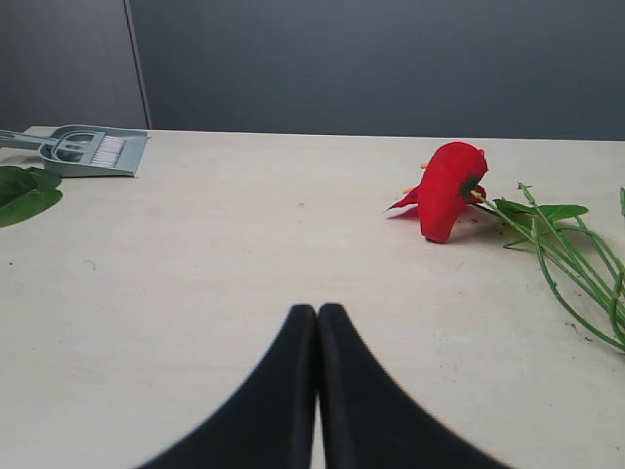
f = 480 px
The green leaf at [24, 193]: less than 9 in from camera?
nope
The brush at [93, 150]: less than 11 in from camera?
nope
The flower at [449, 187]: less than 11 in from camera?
nope
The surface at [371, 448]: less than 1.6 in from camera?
nope
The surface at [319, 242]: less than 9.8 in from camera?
nope
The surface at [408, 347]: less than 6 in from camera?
nope
